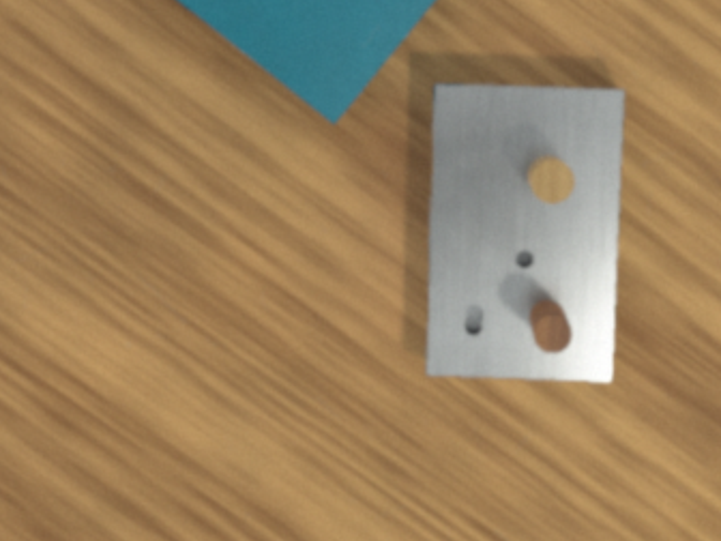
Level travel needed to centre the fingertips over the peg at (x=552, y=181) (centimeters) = 2.9
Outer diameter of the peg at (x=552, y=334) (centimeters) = 1.2
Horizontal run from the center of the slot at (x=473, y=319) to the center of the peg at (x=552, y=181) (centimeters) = 5.3
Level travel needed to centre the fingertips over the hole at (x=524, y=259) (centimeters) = 1.6
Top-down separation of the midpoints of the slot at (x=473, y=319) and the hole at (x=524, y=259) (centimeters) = 2.6
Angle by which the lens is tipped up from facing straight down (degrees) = 10
